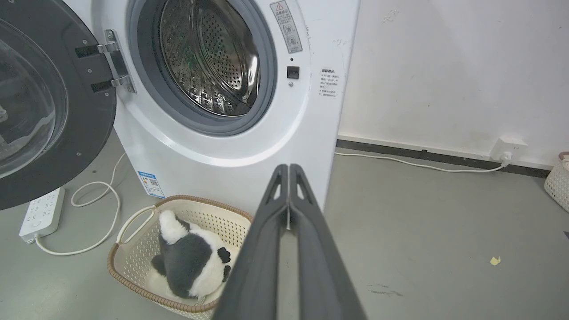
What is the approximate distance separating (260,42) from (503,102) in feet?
3.058

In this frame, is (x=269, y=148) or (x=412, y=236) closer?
(x=269, y=148)

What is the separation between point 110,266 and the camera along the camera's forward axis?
434 millimetres

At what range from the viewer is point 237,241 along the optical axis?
24.15 inches

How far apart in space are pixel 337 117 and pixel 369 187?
54.0cm

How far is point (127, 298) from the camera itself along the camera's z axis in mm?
527

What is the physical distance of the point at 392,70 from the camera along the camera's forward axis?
2.675ft

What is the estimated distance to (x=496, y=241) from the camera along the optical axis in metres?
0.645

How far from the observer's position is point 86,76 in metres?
0.442

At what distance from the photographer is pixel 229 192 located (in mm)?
623

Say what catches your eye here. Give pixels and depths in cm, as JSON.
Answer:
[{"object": "door", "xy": [84, 133], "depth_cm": 47.8}, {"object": "basket", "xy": [213, 218], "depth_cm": 60.3}]

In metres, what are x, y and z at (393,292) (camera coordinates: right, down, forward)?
(0.279, 0.342, 0.543)

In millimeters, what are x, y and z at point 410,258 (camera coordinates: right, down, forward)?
(364, 288, 614)

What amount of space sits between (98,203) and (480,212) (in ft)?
4.481

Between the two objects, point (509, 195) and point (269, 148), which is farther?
point (509, 195)

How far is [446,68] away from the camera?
76.1cm

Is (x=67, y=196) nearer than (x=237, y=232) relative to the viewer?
No

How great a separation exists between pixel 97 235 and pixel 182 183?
0.324 m
